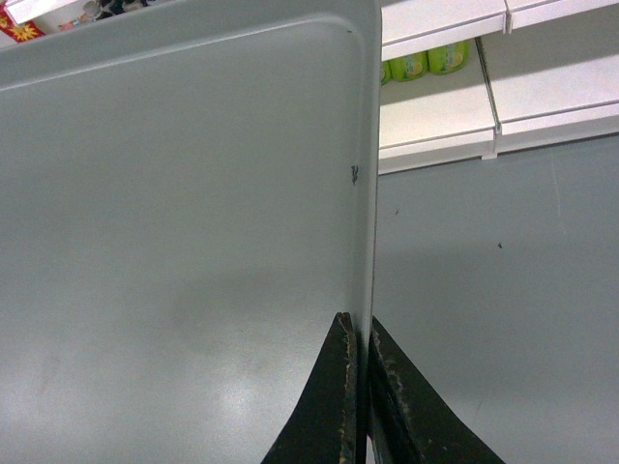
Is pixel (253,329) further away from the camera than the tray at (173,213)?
No.
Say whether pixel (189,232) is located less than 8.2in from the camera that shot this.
Yes.
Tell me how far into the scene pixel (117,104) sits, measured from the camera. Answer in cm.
Looks like 17.6cm.
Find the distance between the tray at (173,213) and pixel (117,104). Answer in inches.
approx 2.9in
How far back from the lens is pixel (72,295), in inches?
5.4in or so.
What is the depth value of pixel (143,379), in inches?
About 4.6in.
